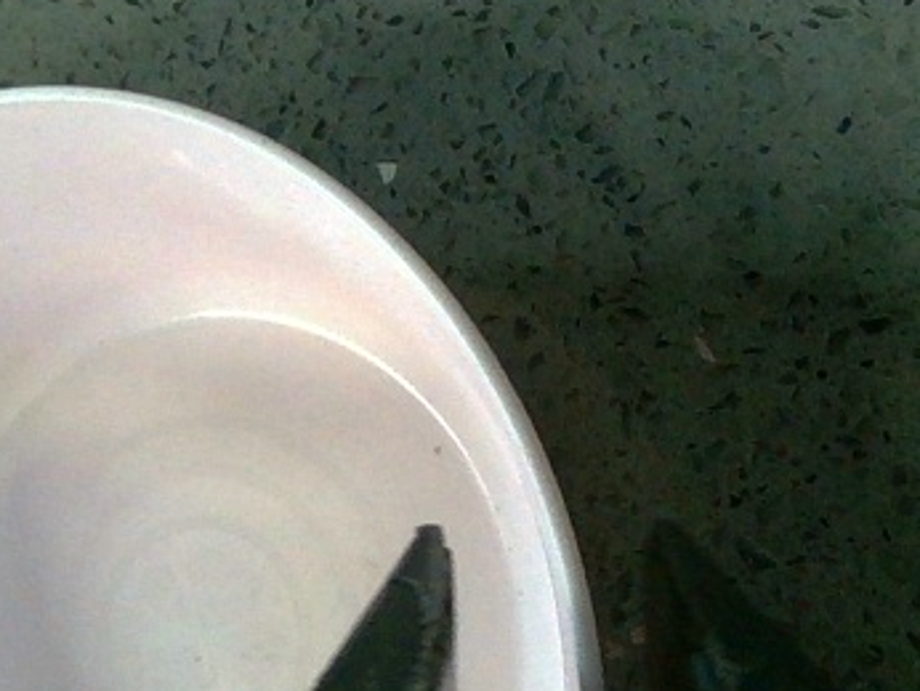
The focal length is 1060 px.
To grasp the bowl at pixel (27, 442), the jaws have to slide left.
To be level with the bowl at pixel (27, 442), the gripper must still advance 4.2 centimeters.
